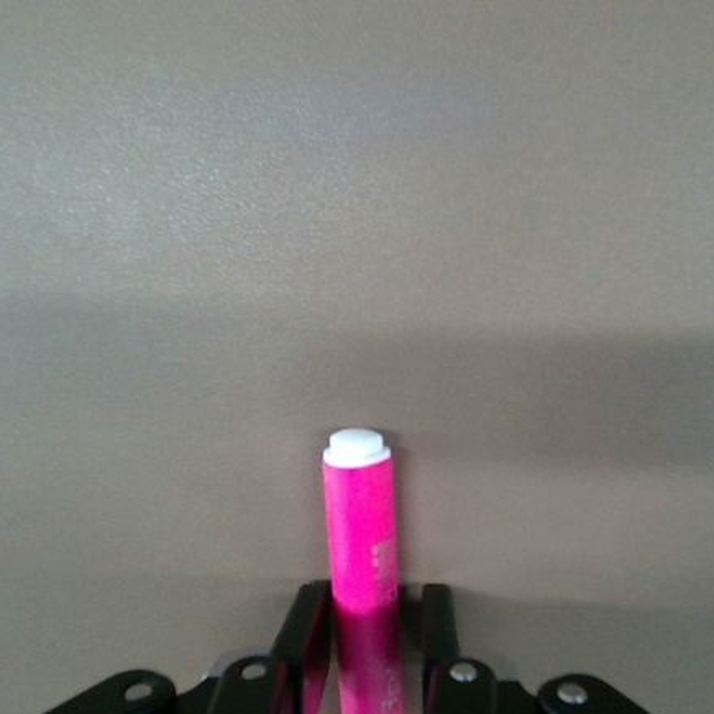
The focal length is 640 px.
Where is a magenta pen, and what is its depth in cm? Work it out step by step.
Location: (357, 460)
Edges: (335, 610), (397, 607)
Size in the image = √((397 - 335)² + (610 - 607)²) = 62 px
True size ≈ 1.4 cm
Distance = focal length · true size / size in the image = 640 · 1.4 / 62 = 14.5 cm
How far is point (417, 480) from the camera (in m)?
0.151
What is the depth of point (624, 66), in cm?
13.2
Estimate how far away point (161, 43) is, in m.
0.137
